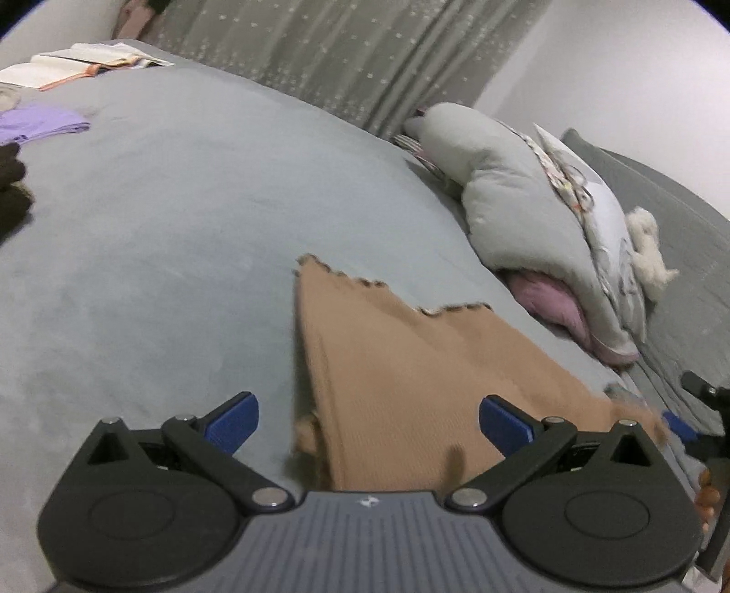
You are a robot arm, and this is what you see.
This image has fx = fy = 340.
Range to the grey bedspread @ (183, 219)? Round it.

11 inches.

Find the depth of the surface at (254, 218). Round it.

14 inches.

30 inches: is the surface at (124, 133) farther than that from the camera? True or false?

False.

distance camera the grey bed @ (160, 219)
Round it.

10 inches.

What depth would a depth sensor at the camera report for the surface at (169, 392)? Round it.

7 inches.

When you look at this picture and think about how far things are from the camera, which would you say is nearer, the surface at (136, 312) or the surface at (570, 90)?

The surface at (136, 312).

